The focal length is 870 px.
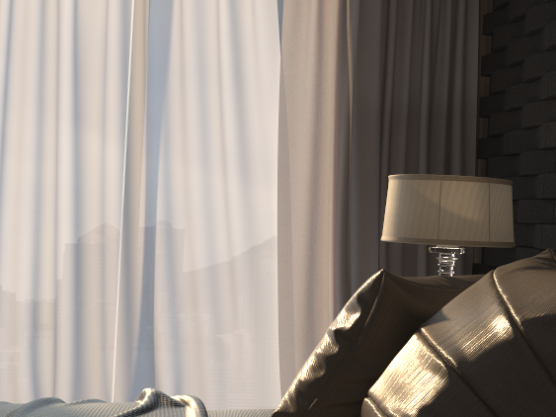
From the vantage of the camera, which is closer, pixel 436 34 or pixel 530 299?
pixel 530 299

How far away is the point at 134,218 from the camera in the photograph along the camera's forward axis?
12.4ft

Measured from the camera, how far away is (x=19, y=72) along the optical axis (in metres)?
3.66

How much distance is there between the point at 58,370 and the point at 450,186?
1.92 m

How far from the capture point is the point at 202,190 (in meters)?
3.90

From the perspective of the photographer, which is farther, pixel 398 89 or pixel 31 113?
pixel 398 89

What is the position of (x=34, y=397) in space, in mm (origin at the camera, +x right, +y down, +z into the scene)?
(-988, 774, 3718)

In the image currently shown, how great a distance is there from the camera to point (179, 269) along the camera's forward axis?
3.85 m

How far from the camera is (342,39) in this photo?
3999 millimetres

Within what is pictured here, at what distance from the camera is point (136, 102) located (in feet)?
12.4

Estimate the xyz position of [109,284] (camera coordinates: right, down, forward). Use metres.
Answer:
(-0.71, 0.32, 3.83)

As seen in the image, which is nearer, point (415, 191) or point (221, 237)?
point (415, 191)

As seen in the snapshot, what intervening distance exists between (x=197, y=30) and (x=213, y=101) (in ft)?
1.06

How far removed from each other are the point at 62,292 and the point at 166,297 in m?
0.43

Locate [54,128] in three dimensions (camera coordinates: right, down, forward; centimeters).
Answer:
(-90, -32, 369)

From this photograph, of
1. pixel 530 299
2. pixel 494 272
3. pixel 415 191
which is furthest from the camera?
pixel 415 191

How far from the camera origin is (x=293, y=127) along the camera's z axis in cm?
396

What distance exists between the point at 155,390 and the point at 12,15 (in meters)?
2.11

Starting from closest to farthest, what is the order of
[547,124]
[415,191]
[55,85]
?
[415,191] → [547,124] → [55,85]

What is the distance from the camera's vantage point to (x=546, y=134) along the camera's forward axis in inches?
130

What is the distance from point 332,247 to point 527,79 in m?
1.18

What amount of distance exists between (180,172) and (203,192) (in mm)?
140

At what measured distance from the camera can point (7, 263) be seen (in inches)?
144
